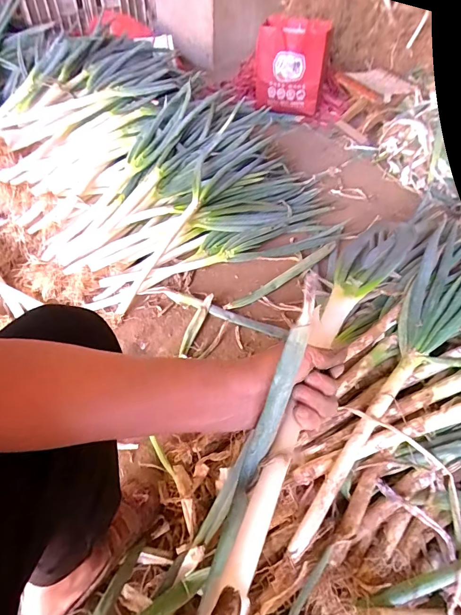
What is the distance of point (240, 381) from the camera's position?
0.289 meters

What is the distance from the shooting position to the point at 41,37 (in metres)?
1.393

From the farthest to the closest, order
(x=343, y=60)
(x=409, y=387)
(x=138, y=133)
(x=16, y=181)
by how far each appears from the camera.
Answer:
(x=343, y=60)
(x=138, y=133)
(x=16, y=181)
(x=409, y=387)

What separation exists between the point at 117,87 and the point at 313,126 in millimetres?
860

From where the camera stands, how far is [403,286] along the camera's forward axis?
29.25 inches

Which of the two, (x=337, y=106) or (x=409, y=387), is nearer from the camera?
(x=409, y=387)

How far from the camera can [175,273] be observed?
0.974 m

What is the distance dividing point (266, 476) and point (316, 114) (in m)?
1.640

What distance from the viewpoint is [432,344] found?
608 millimetres

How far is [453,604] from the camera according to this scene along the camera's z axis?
0.451m

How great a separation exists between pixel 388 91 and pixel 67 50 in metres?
1.137

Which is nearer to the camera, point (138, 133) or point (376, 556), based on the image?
point (376, 556)

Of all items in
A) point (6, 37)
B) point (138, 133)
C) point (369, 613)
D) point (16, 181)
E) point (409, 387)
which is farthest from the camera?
point (6, 37)

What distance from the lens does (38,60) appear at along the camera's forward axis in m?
1.136

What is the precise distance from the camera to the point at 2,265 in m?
0.993

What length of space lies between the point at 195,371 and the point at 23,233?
89.5 cm

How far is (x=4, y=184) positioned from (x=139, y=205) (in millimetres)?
335

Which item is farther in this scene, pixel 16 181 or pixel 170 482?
pixel 16 181

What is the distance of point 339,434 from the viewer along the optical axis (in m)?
0.567

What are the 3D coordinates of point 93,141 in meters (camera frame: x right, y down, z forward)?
(-0.381, -0.462, 1.040)

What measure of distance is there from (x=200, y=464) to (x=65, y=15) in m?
1.774

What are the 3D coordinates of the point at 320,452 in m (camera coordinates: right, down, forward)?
(0.136, 0.218, 0.561)

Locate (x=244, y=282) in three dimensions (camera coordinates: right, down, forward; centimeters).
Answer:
(3.7, -6.6, 98.9)
